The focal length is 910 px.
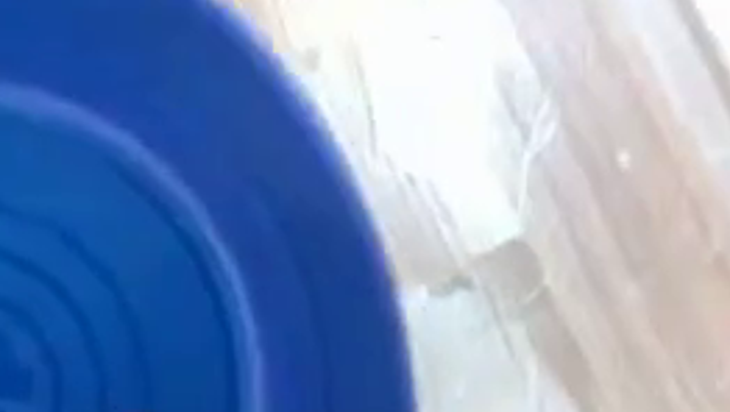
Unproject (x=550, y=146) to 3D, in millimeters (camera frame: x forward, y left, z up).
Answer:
(137, -25, 8)

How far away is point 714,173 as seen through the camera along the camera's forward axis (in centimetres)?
14.0

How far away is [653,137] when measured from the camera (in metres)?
0.14

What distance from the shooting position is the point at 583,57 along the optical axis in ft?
0.46

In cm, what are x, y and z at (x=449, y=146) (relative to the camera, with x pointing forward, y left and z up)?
(13.6, -1.1, 0.8)

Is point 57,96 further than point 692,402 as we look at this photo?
No

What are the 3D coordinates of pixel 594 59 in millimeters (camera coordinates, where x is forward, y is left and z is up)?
(139, -31, 20)

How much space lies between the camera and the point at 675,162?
13.9 cm

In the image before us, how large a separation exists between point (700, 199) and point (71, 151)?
0.287ft

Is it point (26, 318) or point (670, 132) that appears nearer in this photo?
point (26, 318)

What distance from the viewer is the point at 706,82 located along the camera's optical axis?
0.462 feet

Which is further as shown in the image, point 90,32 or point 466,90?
point 466,90

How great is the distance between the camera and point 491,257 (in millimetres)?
135

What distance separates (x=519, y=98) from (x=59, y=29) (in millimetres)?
67

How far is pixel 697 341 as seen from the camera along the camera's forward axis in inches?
5.41

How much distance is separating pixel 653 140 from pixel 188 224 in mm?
67

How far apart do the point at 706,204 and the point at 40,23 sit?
9.4 cm

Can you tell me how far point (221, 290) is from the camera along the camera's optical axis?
11.6 cm

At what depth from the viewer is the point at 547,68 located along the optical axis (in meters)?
0.14

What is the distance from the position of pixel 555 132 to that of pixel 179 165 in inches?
2.19
